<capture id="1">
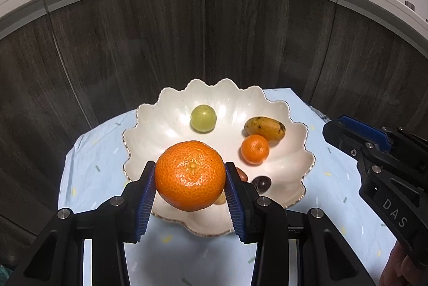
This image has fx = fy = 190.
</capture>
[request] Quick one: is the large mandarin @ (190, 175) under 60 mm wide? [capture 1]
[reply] Yes
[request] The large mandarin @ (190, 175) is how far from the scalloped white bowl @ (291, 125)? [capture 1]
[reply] 252 mm
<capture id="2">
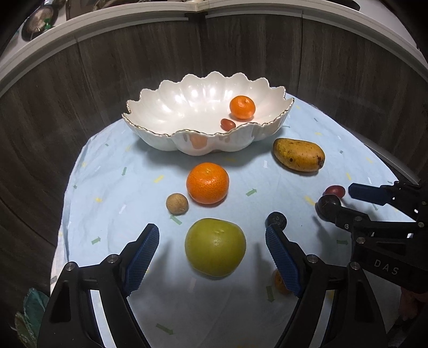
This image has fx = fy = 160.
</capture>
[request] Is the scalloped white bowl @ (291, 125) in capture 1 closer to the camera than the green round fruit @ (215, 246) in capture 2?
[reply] No
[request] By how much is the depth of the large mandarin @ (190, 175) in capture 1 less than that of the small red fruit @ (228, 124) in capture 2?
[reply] 156 mm
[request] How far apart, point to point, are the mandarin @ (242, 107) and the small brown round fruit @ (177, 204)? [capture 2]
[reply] 198 mm
